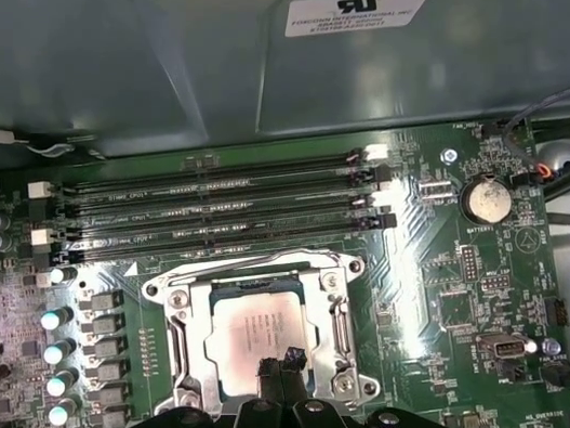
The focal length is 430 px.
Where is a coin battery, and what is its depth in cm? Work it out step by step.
Location: (485, 199)
Opposite edges: (459, 199), (512, 199)
Apparent span = 512 − 459 = 53 px
True span ≈ 2.4 cm
Depth = focal length × true span / apparent span = 430 × 2.4 / 53 = 19.5 cm
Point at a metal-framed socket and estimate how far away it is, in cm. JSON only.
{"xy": [175, 337], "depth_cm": 19.4}
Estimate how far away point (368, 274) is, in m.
0.20
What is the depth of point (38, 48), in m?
0.10
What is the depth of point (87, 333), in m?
0.20
